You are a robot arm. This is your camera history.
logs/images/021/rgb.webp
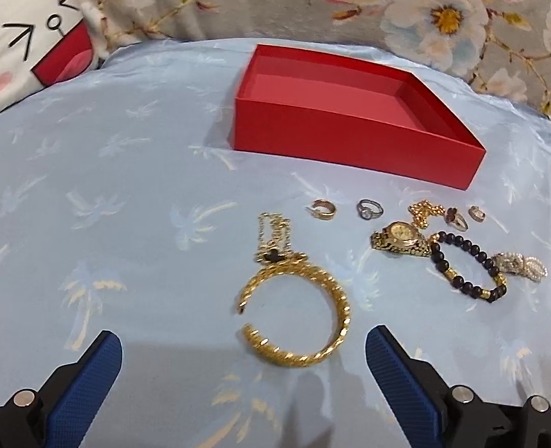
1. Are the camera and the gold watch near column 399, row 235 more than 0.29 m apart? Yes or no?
no
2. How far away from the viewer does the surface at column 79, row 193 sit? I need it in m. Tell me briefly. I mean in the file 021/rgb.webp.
It's about 0.203 m away.
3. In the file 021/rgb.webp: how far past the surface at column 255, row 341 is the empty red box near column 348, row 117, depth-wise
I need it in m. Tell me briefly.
Depth difference is 0.101 m.
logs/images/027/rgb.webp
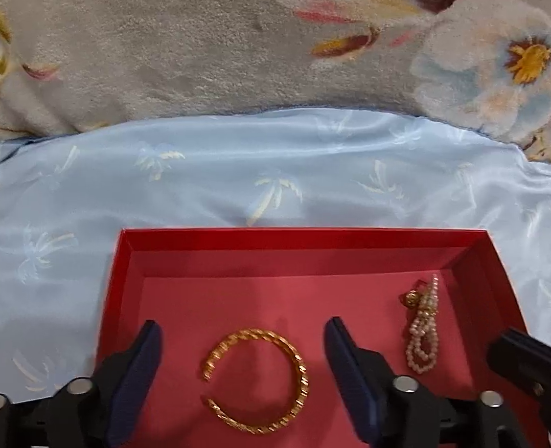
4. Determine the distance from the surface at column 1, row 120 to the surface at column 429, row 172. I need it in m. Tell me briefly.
0.418 m
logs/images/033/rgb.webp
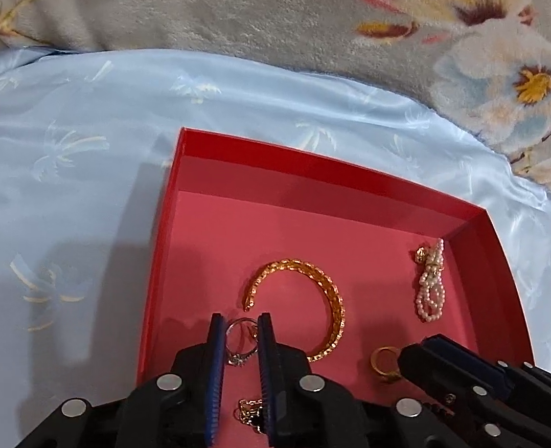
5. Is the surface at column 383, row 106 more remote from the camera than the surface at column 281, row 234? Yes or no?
yes
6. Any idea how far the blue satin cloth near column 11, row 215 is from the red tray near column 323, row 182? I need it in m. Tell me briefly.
It comes to 0.190 m.
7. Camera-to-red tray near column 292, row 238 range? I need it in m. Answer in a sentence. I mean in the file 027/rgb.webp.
The red tray near column 292, row 238 sits about 0.172 m away.
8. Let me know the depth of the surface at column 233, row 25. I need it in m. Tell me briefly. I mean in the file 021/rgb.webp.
That's 0.506 m.
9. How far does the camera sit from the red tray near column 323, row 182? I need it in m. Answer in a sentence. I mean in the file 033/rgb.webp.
The red tray near column 323, row 182 sits about 0.190 m away.
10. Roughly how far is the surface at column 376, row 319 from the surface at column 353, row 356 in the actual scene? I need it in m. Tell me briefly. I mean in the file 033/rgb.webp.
Best guess: 0.031 m.
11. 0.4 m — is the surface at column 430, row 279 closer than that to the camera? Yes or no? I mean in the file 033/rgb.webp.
yes
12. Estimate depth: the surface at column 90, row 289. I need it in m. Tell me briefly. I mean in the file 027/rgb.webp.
0.172 m.
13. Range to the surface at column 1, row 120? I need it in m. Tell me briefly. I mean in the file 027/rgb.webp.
Roughly 0.219 m.
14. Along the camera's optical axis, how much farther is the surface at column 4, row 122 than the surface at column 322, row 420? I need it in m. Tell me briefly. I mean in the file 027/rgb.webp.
0.076 m more distance.
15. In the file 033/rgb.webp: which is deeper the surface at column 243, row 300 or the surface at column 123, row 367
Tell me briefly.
The surface at column 243, row 300 is farther.
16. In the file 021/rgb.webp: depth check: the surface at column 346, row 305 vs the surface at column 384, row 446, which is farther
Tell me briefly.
The surface at column 346, row 305, it's more distant.
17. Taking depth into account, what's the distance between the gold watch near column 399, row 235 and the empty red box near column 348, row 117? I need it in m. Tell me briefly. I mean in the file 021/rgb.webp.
It's about 0.105 m.
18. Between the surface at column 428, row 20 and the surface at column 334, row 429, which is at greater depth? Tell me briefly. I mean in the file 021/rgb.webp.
The surface at column 428, row 20 is farther.
